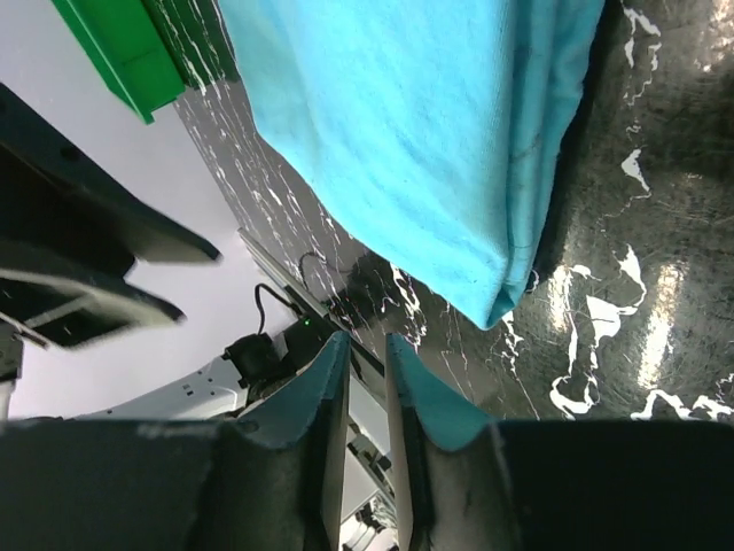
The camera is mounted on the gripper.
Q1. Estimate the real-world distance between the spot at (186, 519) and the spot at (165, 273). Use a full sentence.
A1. The distance of the spot at (186, 519) from the spot at (165, 273) is about 87.5 cm.

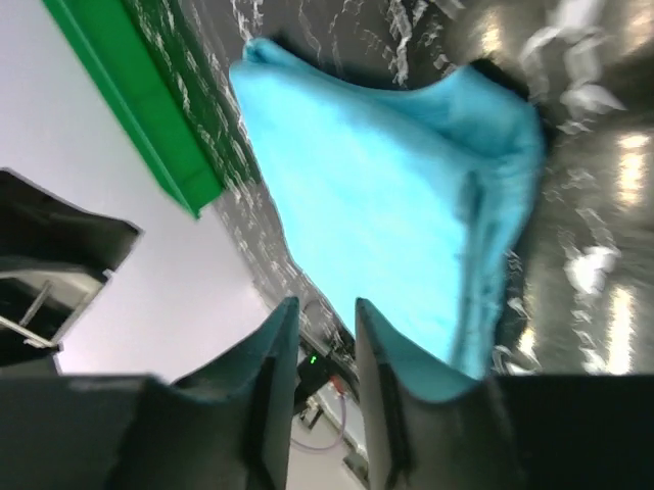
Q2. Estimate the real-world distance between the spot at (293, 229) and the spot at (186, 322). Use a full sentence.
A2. The distance of the spot at (293, 229) from the spot at (186, 322) is about 67.8 cm.

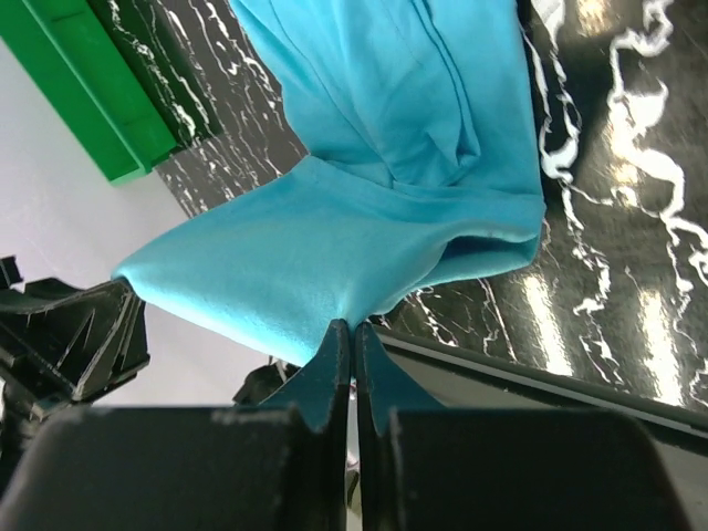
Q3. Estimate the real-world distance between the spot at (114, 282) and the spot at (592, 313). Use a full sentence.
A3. The distance of the spot at (114, 282) from the spot at (592, 313) is about 30.2 cm.

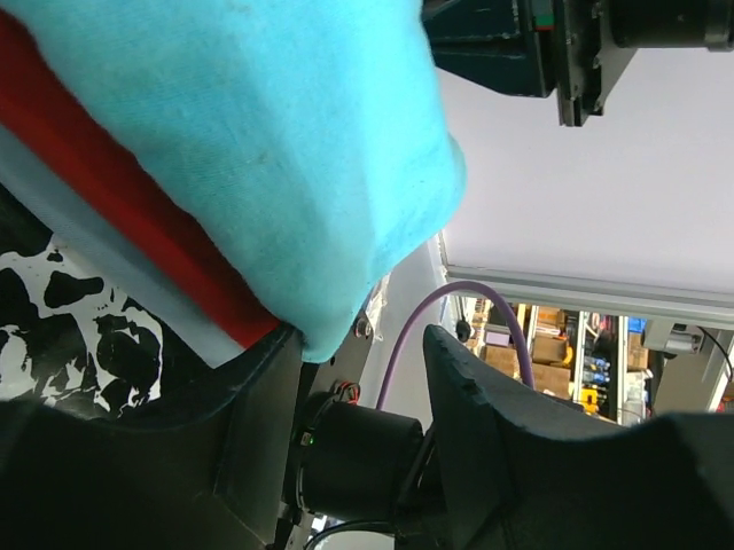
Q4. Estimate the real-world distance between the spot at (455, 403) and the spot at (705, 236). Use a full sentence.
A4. The distance of the spot at (455, 403) from the spot at (705, 236) is about 47.8 cm.

